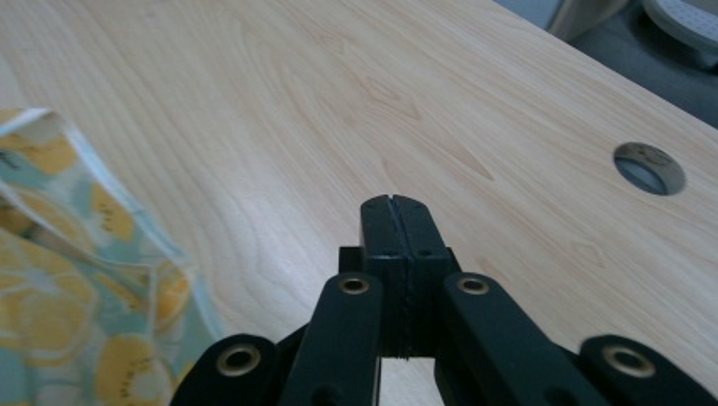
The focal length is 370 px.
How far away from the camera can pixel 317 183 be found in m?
0.24

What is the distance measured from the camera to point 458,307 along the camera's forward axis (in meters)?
0.06

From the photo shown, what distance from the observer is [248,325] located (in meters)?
0.19

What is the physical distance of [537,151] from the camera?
0.27m

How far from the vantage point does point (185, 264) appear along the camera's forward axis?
8.06 inches

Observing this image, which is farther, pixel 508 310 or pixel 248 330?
pixel 248 330

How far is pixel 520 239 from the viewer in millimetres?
227

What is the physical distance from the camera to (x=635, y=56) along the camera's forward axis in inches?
53.51

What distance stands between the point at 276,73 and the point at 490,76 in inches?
7.11

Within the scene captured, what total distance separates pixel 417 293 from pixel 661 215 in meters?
0.25

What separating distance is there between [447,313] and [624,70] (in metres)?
1.63

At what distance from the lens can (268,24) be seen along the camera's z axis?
0.34m

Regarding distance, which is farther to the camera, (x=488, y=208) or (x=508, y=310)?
(x=488, y=208)

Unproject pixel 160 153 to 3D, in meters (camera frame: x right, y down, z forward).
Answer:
(-0.136, -0.034, 0.251)

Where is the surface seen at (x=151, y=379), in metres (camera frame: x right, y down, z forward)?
(-0.097, 0.083, 0.171)

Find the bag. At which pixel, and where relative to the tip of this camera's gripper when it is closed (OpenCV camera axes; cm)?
(75,254), offset (-15.9, 2.1, 8.1)

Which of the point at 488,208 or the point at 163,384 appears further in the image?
the point at 488,208

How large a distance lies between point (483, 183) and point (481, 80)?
0.11 metres
